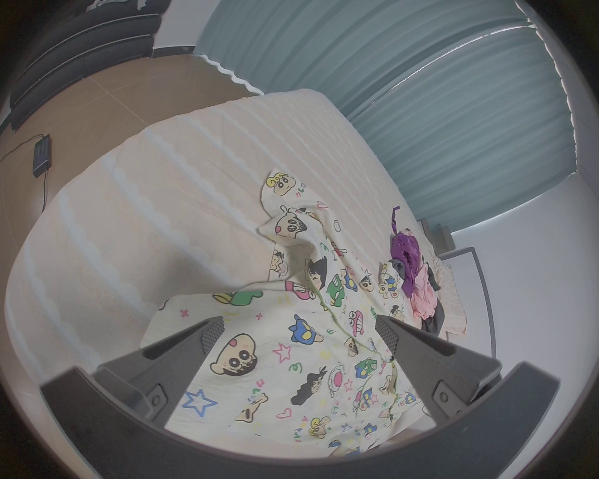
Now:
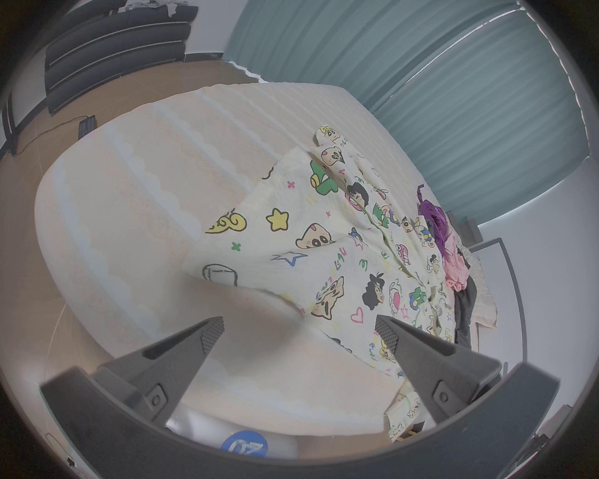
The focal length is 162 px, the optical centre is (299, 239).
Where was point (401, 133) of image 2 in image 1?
[380, 140]
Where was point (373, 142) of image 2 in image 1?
[347, 169]
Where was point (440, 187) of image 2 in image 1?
[416, 196]
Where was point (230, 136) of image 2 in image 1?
[150, 252]
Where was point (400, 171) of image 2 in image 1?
[375, 198]
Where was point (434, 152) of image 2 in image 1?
[413, 162]
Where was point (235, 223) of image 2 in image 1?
hidden
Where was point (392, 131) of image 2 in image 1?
[371, 138]
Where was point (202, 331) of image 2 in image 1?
on the gripper
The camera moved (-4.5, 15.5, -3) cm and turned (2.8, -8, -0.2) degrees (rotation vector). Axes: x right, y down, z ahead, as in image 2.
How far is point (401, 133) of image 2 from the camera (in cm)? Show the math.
In image 1: (380, 140)
Lens distortion: too large to triangulate
Estimated depth ~ 109.9 cm
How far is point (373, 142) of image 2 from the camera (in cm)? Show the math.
In image 1: (347, 169)
Lens distortion: too large to triangulate
Estimated depth ~ 52.9 cm
